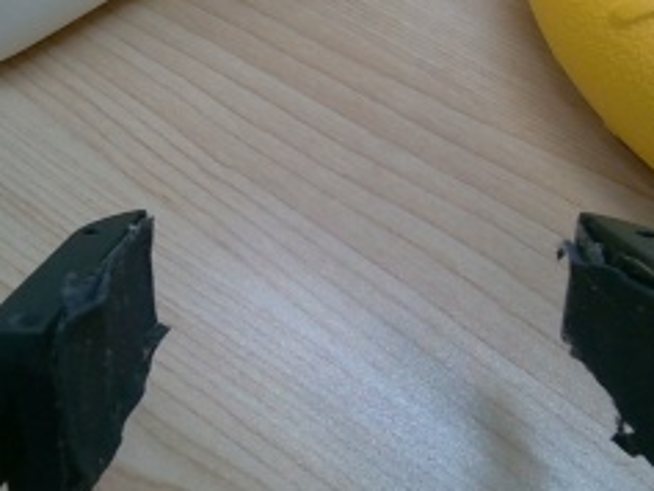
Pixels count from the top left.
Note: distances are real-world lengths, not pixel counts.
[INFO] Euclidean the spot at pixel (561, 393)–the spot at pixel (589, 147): 0.073 m
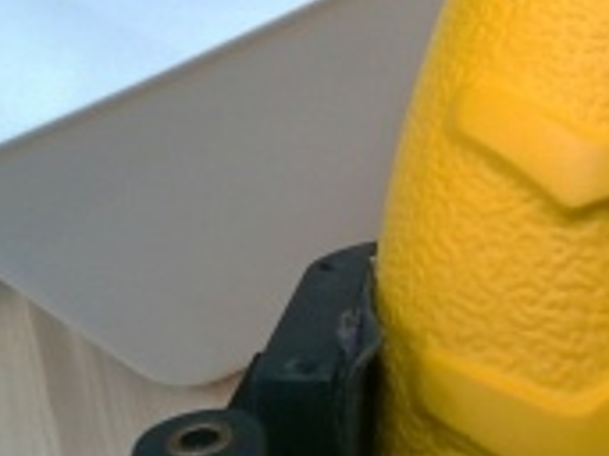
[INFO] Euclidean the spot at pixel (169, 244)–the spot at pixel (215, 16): 0.173 m
